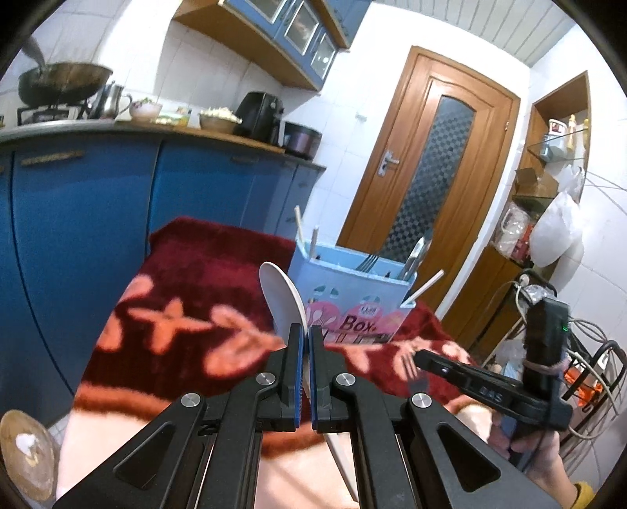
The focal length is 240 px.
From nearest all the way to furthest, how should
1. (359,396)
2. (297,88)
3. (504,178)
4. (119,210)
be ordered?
(359,396)
(119,210)
(504,178)
(297,88)

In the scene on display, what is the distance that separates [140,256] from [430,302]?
1.687 metres

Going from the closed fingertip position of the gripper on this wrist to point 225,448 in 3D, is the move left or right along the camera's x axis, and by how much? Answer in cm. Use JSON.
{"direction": "left", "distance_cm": 2.1}

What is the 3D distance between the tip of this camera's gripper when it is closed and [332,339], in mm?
193

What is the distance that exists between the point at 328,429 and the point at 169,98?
49.06 inches

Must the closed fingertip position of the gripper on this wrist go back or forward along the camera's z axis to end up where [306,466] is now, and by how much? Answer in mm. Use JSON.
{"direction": "forward", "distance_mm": 19}

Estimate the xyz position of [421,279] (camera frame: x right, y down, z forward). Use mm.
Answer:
(784, 80, 1544)

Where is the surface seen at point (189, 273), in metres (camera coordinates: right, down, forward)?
(-0.176, 0.008, 0.329)

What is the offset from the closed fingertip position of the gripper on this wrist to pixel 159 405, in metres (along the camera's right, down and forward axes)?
(-0.124, 0.080, 0.019)

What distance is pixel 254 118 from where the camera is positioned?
3.310 feet

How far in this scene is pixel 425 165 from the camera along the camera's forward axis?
132.2cm

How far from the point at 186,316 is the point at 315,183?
1489 mm

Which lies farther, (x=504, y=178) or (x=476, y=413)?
(x=504, y=178)

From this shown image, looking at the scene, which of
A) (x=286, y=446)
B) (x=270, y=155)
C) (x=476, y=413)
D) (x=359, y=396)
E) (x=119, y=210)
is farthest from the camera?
(x=270, y=155)

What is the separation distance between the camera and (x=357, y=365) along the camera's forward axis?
283 mm

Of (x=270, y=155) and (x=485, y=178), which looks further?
(x=485, y=178)

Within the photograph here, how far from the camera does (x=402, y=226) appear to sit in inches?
58.95

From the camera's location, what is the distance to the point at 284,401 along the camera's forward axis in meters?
0.072

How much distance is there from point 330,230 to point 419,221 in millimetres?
619

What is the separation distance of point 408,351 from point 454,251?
4.480ft

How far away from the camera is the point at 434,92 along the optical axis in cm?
112.3

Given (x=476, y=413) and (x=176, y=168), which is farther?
(x=176, y=168)

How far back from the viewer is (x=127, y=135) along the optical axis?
346mm

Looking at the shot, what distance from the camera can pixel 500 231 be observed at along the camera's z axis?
1.064m

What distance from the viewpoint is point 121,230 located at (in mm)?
457

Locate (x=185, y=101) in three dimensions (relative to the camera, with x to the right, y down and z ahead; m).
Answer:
(-0.589, -0.800, 0.843)

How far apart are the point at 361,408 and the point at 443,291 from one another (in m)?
1.710
